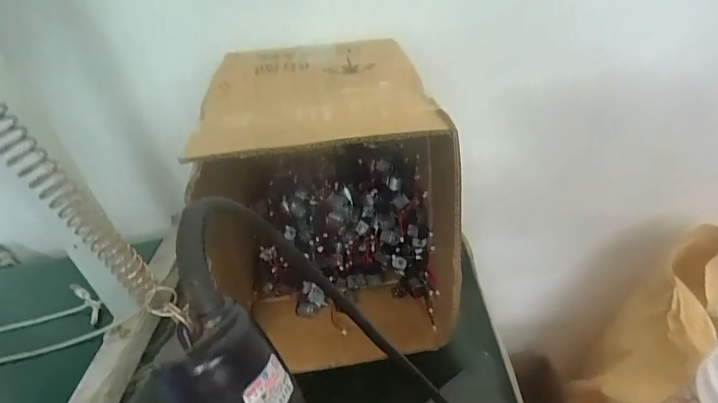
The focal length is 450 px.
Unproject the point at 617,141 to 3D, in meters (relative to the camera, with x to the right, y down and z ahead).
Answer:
(0.452, -0.106, 0.784)

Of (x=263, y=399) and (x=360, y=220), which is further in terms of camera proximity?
(x=360, y=220)

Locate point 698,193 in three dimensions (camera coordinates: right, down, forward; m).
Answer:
(0.637, -0.015, 0.843)

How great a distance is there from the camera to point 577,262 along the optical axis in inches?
36.39

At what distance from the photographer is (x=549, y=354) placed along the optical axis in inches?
40.70

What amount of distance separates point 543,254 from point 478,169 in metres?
0.266

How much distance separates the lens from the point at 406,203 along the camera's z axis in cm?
56.8

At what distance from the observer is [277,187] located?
0.618m

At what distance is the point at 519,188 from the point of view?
847mm

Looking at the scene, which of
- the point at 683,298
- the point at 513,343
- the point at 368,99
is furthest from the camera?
the point at 513,343

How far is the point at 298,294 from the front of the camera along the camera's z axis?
1.871 feet

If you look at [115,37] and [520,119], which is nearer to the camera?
[115,37]

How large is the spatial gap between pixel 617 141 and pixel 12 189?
1045 mm

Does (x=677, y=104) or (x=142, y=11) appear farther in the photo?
(x=677, y=104)

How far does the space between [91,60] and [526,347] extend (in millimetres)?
1007

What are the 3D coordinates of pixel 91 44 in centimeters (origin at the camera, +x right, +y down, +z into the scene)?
(-36.8, -21.5, 61.6)

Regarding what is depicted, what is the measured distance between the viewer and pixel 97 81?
2.176ft

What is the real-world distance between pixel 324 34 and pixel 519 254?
59.3 centimetres

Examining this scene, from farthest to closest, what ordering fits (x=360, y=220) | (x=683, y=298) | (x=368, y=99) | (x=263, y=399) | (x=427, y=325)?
(x=683, y=298), (x=360, y=220), (x=427, y=325), (x=368, y=99), (x=263, y=399)

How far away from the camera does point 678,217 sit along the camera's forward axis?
87.4cm

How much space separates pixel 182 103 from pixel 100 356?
36.2 cm

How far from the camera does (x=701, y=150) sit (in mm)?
802

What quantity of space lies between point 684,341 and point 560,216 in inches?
11.50
